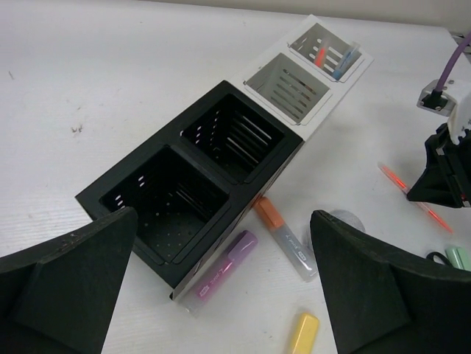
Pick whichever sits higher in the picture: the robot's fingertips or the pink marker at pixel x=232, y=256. The robot's fingertips are higher in the picture.
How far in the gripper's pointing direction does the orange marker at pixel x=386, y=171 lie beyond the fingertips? Around 225 millimetres forward.
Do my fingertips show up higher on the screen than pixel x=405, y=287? Yes.
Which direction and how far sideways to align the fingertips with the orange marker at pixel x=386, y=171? Roughly 254 millimetres to the right for the orange marker at pixel x=386, y=171.
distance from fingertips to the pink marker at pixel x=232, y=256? The gap is 203 millimetres.
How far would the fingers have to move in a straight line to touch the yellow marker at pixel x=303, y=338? The yellow marker at pixel x=303, y=338 is 246 millimetres away.
